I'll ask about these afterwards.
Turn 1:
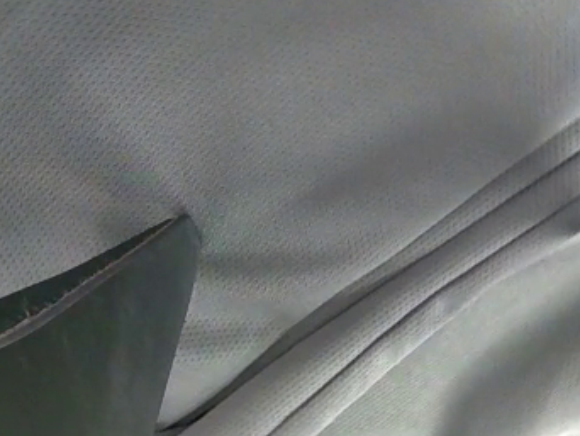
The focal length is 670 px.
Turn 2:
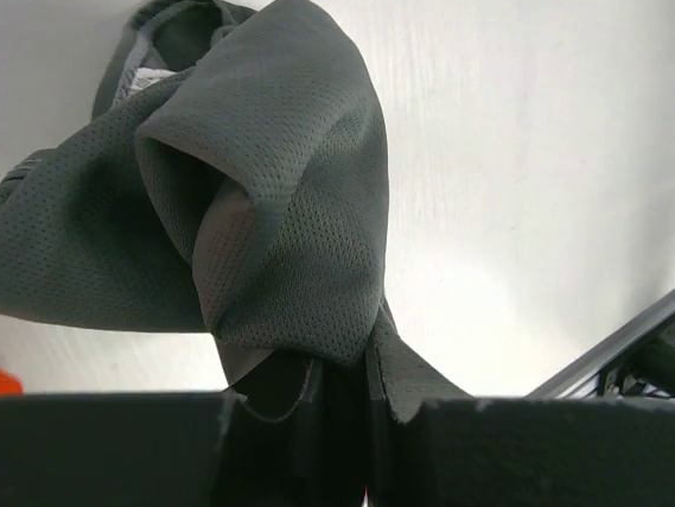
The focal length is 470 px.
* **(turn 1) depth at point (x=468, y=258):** 6.0 inches
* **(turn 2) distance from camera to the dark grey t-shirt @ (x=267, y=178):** 3.8 inches
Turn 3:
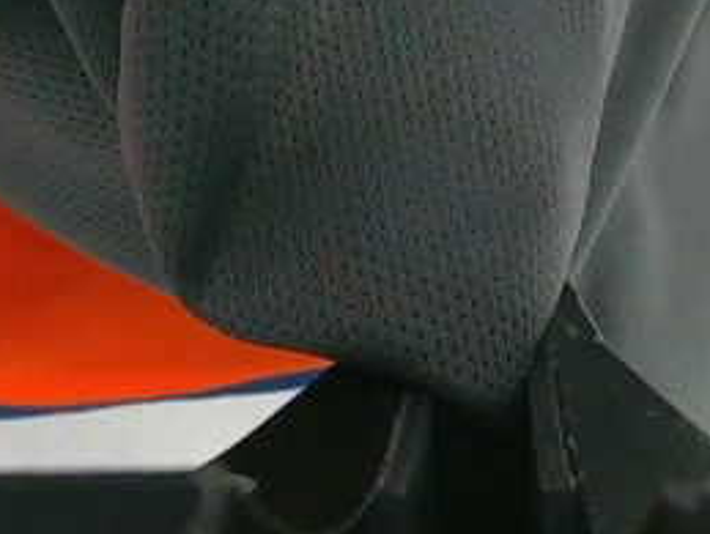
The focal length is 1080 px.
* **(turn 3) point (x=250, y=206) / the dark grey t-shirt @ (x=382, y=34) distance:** 0.8 inches
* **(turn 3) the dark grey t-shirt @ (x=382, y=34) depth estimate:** 4.0 inches
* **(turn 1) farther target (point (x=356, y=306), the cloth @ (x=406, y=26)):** point (x=356, y=306)
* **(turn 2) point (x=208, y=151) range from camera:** 3.7 inches
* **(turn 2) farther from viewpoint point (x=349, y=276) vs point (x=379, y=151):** point (x=379, y=151)
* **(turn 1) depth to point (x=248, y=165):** 5.3 inches
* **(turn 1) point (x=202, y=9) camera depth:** 4.6 inches
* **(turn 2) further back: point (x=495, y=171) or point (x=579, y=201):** point (x=579, y=201)
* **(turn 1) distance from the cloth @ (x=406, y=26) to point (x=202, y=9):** 1.5 inches
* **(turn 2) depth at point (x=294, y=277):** 4.0 inches
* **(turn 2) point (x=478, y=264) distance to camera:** 15.5 inches
